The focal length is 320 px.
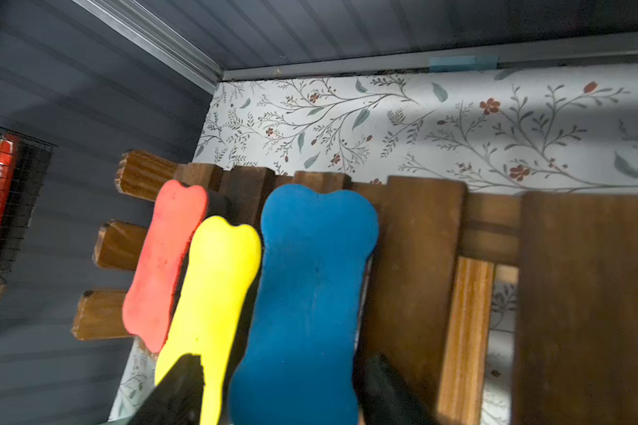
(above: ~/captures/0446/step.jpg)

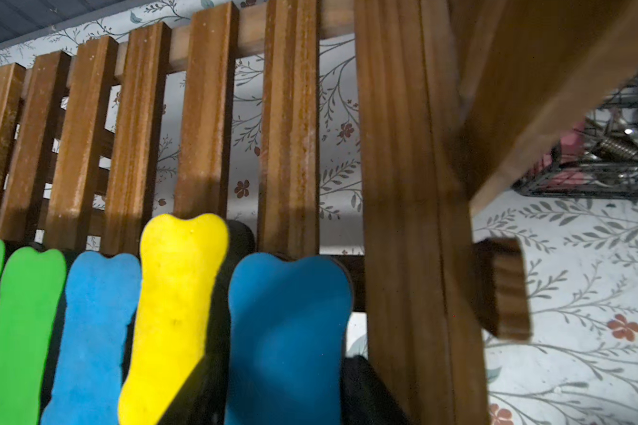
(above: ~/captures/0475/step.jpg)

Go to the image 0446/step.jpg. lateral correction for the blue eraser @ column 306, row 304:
right 0.2 inches
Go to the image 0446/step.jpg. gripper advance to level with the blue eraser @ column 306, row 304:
0.4 inches
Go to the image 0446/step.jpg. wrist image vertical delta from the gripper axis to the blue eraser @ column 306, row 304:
up 0.6 inches
